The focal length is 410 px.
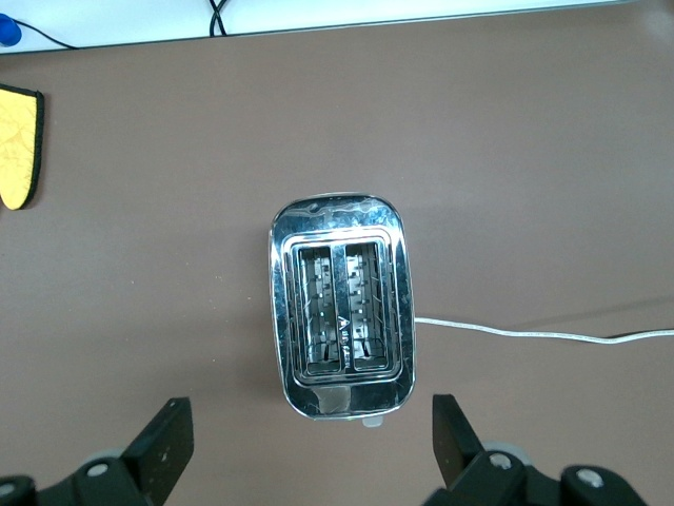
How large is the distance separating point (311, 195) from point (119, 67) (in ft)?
1.183

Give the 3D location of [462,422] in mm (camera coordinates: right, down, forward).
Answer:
(39, 53, 128)

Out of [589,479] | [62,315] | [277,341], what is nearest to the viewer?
[589,479]

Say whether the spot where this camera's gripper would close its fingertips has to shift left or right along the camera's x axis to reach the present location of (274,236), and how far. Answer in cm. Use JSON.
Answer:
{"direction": "left", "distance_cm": 6.1}

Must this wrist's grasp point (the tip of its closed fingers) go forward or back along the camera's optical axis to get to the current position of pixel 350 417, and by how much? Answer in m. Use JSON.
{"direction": "forward", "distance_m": 0.289}

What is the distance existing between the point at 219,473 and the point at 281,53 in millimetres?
661

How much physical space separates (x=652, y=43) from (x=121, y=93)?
0.835 metres

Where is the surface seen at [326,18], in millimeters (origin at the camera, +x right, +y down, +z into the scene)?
(-20, -367, 629)

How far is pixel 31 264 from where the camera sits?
62.3 cm

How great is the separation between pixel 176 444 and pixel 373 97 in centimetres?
59.4

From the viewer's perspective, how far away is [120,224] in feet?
2.057

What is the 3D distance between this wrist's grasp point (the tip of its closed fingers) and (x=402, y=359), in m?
0.304

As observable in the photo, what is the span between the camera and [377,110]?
2.074ft

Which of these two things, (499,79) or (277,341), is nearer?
(277,341)

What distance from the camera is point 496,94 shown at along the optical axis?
24.93 inches

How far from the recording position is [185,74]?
631 millimetres

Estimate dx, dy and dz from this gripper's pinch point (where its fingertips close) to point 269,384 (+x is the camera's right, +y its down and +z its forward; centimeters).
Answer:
(-9.8, 14.0, 46.5)

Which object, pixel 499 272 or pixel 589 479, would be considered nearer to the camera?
pixel 589 479

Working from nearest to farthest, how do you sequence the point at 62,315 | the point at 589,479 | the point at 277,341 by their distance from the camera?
the point at 589,479
the point at 277,341
the point at 62,315

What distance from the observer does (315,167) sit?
2.070ft

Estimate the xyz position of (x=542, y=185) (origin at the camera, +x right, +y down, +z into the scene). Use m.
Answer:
(0.317, -0.109, 0.633)

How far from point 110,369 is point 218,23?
56.0 cm

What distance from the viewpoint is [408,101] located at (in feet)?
2.075

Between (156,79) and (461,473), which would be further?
(156,79)

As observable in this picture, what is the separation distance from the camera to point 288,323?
0.452m

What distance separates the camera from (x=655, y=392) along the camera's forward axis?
2.074ft

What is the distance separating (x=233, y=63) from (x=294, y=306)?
0.414 m
